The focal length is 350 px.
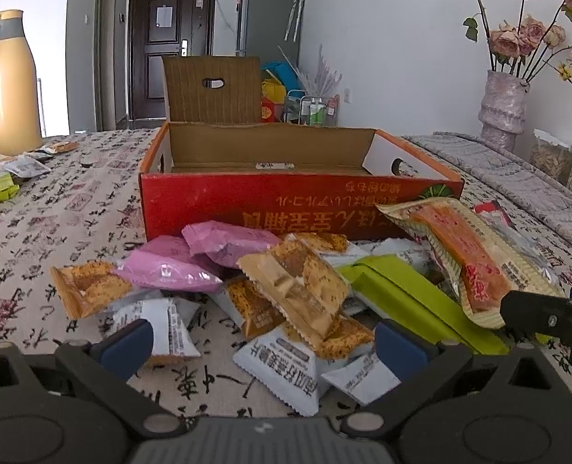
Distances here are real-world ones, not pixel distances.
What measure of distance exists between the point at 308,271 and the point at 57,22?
9.617ft

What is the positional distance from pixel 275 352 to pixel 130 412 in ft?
0.442

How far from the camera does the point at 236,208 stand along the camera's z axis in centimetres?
29.8

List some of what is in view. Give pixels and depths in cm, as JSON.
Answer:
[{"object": "yellow thermos jug", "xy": [8, 79], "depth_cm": 45.7}, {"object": "open red cardboard box", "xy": [300, 208], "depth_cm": 31.1}, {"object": "large orange-and-cream packet", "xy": [462, 258], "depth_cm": 22.6}, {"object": "green packet", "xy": [406, 297], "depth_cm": 21.4}]

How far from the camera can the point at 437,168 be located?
38.5 cm

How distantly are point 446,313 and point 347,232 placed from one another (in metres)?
0.151

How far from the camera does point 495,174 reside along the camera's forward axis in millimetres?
651

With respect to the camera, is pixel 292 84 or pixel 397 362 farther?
pixel 292 84

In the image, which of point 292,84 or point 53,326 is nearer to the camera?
point 53,326

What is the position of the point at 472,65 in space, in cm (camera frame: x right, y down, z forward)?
(64.9, -56.9, 97.4)

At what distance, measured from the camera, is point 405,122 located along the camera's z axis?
1.441 meters

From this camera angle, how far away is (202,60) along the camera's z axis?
3.859 feet

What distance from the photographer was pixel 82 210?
35.2 centimetres

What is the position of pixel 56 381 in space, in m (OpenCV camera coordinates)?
(-0.061, 0.040, 0.072)

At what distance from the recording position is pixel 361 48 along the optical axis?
69.76 inches

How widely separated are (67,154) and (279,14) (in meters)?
2.847

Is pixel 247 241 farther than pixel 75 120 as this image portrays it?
No

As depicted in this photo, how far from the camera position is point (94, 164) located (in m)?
0.491
